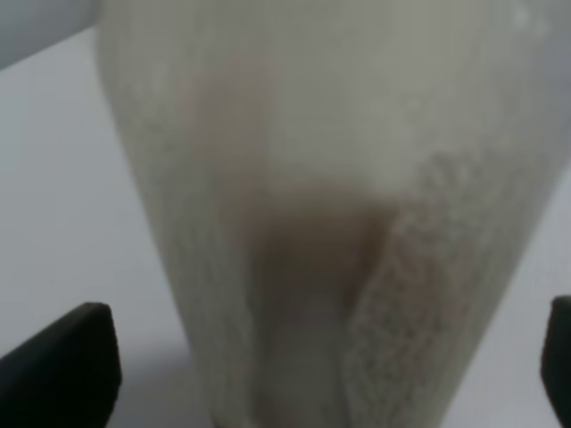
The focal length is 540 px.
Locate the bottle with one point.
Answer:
[330, 178]

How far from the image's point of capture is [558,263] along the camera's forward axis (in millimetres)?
124
